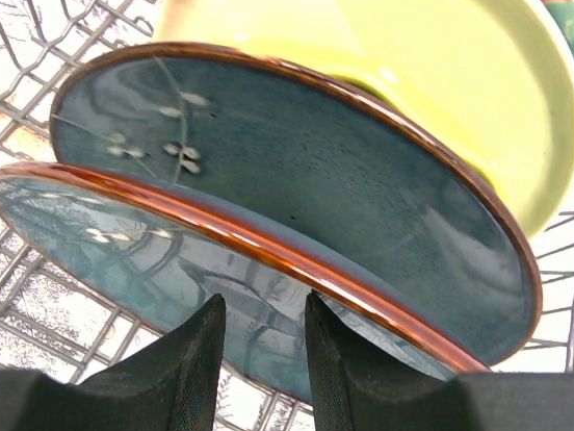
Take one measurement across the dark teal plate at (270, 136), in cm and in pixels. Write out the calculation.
Physical span ≈ 15.6 cm
Opposite edges: (84, 67), (538, 281)
Span in the image = sqrt((538 - 84)^2 + (281 - 67)^2) = 502 px
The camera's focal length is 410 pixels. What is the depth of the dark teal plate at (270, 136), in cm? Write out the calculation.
Depth = focal length * physical span / span in the image = 410 * 15.6 / 502 = 12.7 cm
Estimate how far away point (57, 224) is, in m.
0.133
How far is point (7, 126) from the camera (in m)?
0.278
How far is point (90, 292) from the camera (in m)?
0.261
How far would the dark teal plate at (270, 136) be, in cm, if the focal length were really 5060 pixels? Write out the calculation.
Depth = focal length * physical span / span in the image = 5060 * 15.6 / 502 = 157.2 cm
